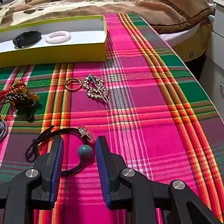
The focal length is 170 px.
Q: depth of the round table near (x=174, y=107)
Use cm. No need to be exact. Number only.
A: 19
Q: Compare the depth of the yellow box near (x=39, y=58) and point (x=167, y=150); which is closer to the camera?
A: point (x=167, y=150)
Q: From the camera, how far is point (x=199, y=189)? Use cm. No need to be exact. Number only.
A: 12
Q: Which one is more in the foreground, point (x=183, y=108) or point (x=209, y=20)?
A: point (x=183, y=108)
Q: Along the optical axis, what's the offset from the silver clip near (x=95, y=87) to point (x=114, y=61)? Use cm. No need to be exact. Number only.
A: 5
Q: Estimate the camera's range to point (x=182, y=163). Use cm. No need to be exact. Number only.
A: 14
